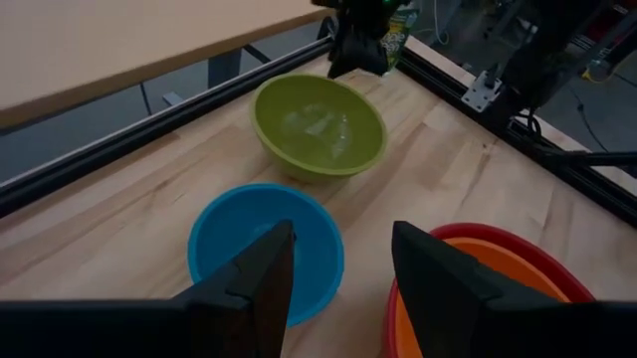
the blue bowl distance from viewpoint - 36.1 centimetres.
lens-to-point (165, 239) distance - 36.2 centimetres.
